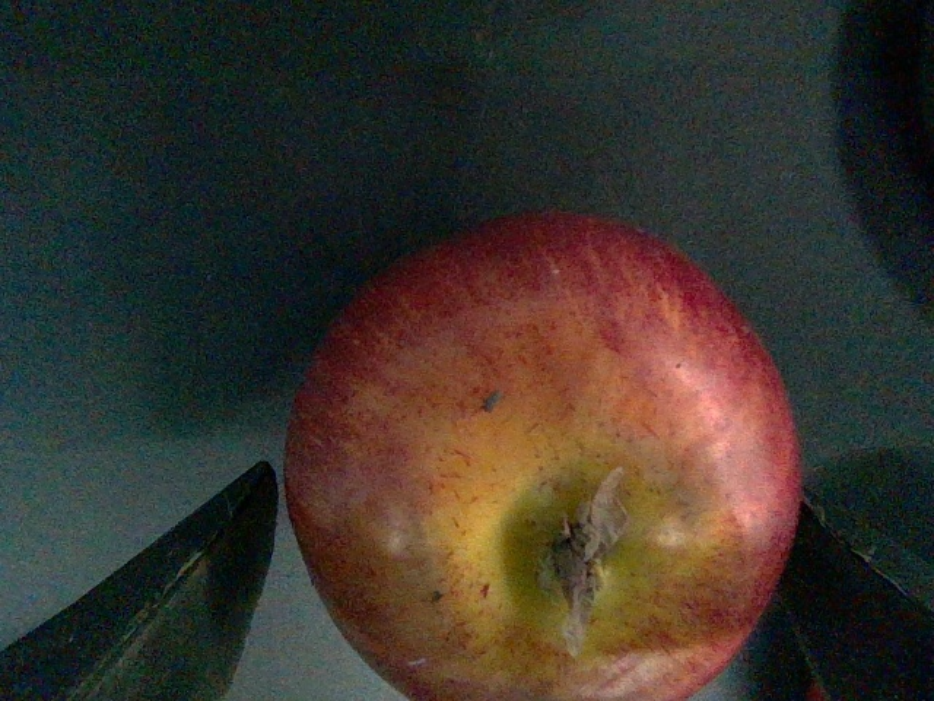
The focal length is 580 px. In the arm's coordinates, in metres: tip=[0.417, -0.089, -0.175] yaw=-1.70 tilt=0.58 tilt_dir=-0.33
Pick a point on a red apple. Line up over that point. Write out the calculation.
Red apple: pixel (540, 440)
Going straight down, the gripper lands at: (513, 487)
Error right in the image ≈ -0.005 m, after correcting for the viewing angle (in raw pixels, the point is right of the landing spot)
Error up in the image ≈ 0.012 m
Image right, in the arm's axes = (cos(yaw), sin(yaw)) = (cos(-1.70), sin(-1.70)) = (-0.129, -0.992)
Image up, in the arm's axes = (-sin(yaw), cos(yaw)) = (0.992, -0.129)
Move = error right · image right + error up · image up = -0.005 · (-0.129, -0.992) + 0.012 · (0.992, -0.129) = (0.013, 0.003) m
New position = tip + move = (0.417, -0.089) + (0.013, 0.003) = (0.430, -0.086) m
Distance to move = √(0.013² + 0.003²) = 0.013 m
Lined up before moving (within 0.02 m)? 0.013 < 0.02, so yes
